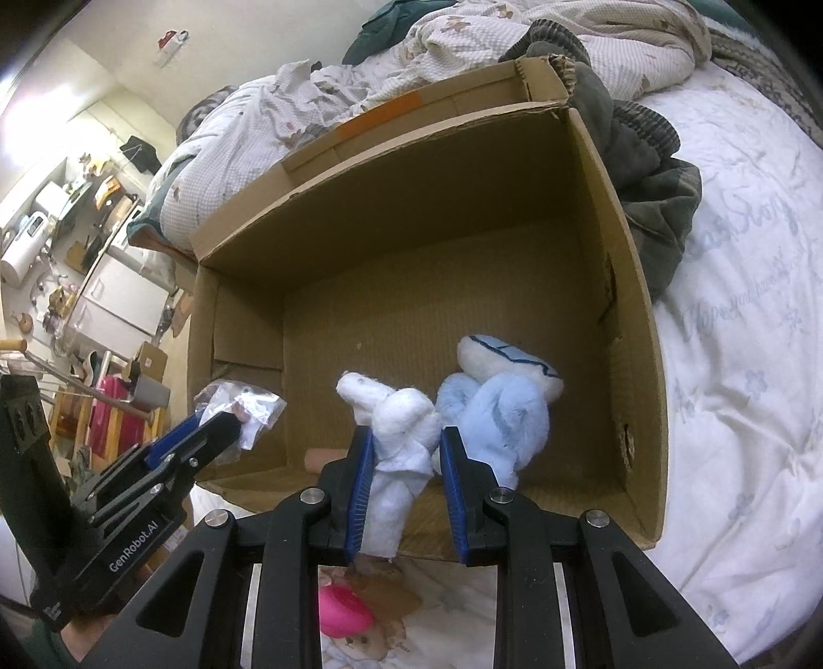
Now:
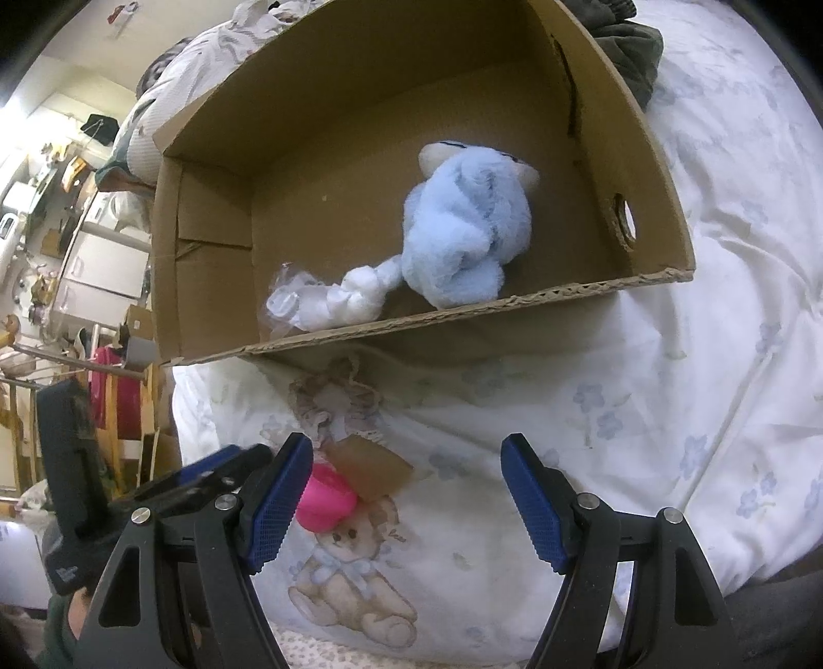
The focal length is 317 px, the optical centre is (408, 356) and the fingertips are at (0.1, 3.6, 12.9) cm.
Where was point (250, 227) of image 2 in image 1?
[281, 348]
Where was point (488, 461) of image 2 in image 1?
[486, 604]
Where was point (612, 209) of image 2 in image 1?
[621, 427]
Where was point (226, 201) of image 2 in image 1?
[259, 319]
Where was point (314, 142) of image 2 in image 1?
[348, 276]
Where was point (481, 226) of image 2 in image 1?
[508, 458]
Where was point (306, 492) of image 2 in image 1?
[327, 609]
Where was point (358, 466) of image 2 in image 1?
[376, 596]
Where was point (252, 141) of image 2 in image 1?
[289, 266]
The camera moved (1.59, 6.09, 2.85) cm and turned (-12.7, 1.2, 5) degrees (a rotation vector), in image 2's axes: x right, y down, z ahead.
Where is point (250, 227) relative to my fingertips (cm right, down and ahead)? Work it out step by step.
In image 1: (281, 348)
Lens distortion: too large to triangulate
Estimated depth: about 25.5 cm
Right of the camera: about -15.0 cm
Down from the camera: about -12.3 cm
Offset = (right, down, depth) - fingertips = (-15.0, -12.3, 25.5) - (0.1, 3.6, 12.9) = (-15.1, -15.9, 12.6) cm
Is that point where the fingertips would close? no
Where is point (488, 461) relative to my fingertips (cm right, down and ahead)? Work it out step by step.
In image 1: (486, 604)
Lens distortion: too large to triangulate
Estimated depth: about 15.5 cm
Right of the camera: about 4.1 cm
Down from the camera: about 5.5 cm
Offset = (right, down, depth) - fingertips = (4.1, 5.5, 15.5) - (0.1, 3.6, 12.9) = (4.0, 1.9, 2.6) cm
Is that point where the fingertips would close? no
